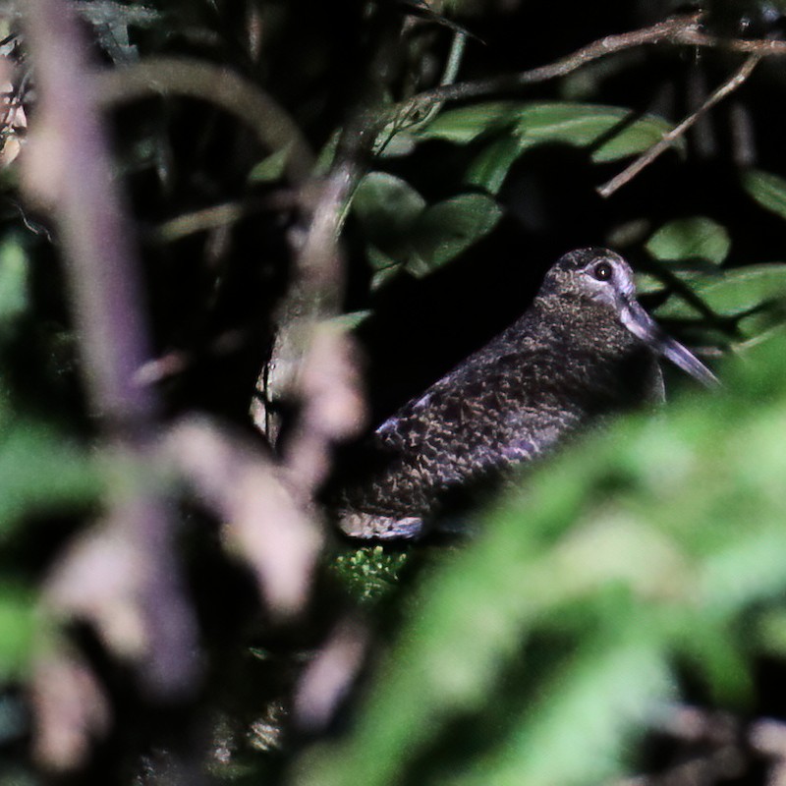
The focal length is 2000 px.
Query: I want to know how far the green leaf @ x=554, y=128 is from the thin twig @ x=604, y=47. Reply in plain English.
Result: Straight-line distance, the green leaf @ x=554, y=128 to the thin twig @ x=604, y=47: 0.058 m.
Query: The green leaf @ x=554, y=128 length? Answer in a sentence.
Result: Measured end to end, the green leaf @ x=554, y=128 is approximately 0.147 m.
